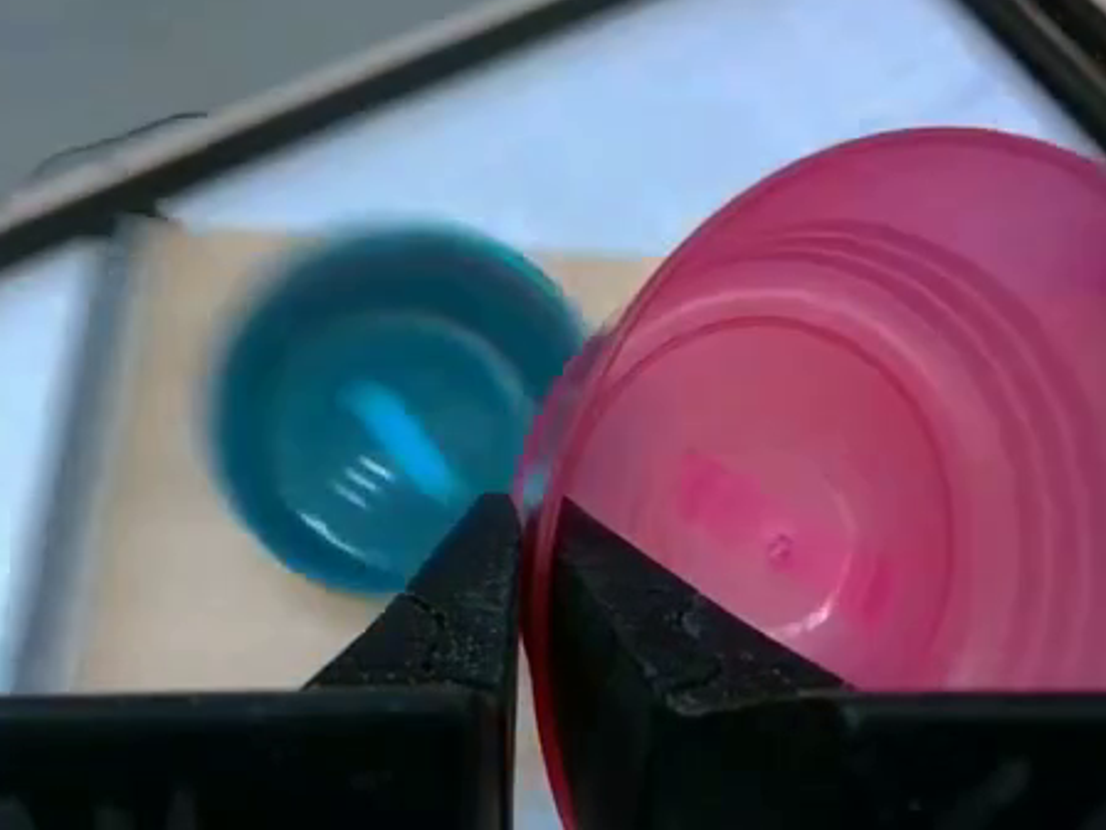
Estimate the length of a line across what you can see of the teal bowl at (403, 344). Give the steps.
True span ≈ 12.0 cm
Opposite edges: (292, 566), (461, 228)
Span in pixels = √((461 - 292)² + (566 - 228)²) = 378 px
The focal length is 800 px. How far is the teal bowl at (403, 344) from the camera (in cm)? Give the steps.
Distance from the camera = focal length · true span / span in pixels = 800 · 12.0 / 378 = 25.4 cm
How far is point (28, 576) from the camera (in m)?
0.41
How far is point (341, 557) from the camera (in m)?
0.26
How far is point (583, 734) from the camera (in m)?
0.08
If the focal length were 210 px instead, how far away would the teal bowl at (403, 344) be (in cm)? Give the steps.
Distance from the camera = focal length · true span / span in pixels = 210 · 12.0 / 378 = 6.7 cm
